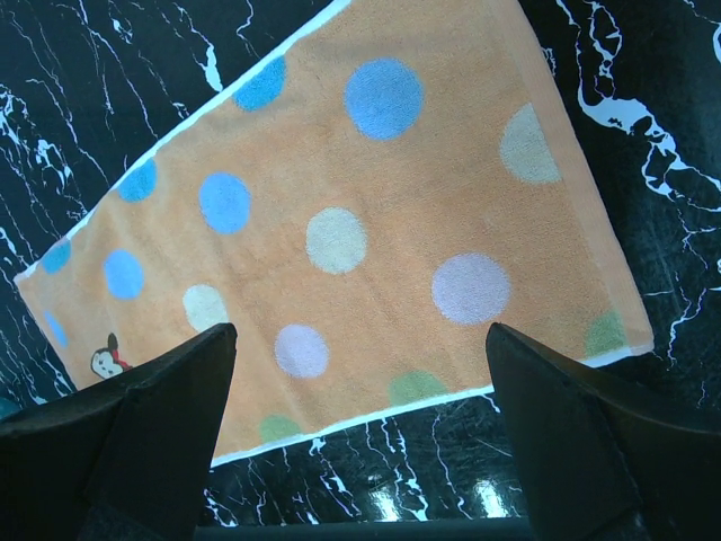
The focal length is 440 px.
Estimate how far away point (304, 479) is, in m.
0.372
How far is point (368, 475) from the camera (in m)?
0.344
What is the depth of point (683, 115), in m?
0.202
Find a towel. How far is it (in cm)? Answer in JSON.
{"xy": [381, 196], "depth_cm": 26.7}
